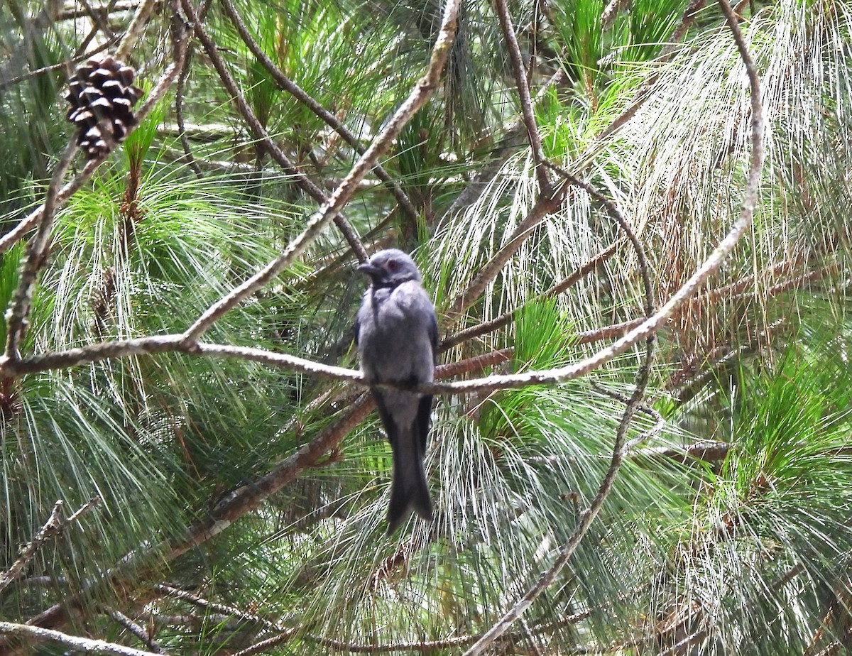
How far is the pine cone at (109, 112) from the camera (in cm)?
940.6
